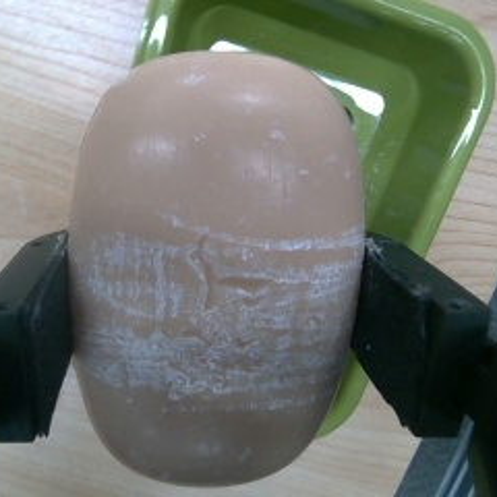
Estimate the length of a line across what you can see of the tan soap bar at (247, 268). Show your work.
Real size ≈ 5.4 cm
Endpoints: (71, 268), (359, 268)
Size in pixels = 359 − 71 = 288 px
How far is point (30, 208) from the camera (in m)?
0.16
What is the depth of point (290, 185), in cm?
7.2
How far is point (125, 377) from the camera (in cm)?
8.2
